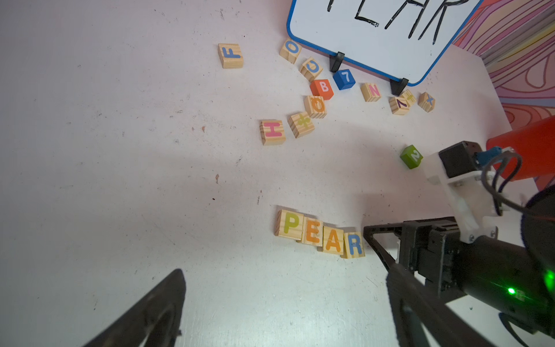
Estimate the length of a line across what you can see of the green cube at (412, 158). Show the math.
True size ≈ 3.7 cm
Endpoints: (404, 148), (418, 165)
Size in pixels = sqrt((418 - 404)^2 + (165 - 148)^2) = 22 px
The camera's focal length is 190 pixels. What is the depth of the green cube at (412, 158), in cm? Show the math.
Depth = focal length * true size / size in pixels = 190 * 3.7 / 22 = 32.0 cm
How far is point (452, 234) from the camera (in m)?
0.189
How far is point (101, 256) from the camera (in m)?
0.178
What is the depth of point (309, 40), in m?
0.331
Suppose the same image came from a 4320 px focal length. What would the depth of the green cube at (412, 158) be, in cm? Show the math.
Depth = focal length * true size / size in pixels = 4320 * 3.7 / 22 = 726.5 cm
